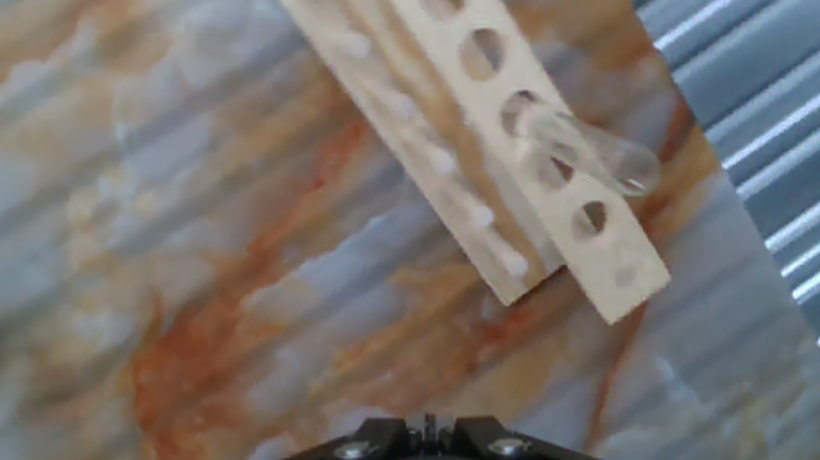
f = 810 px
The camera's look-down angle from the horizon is 66 deg.
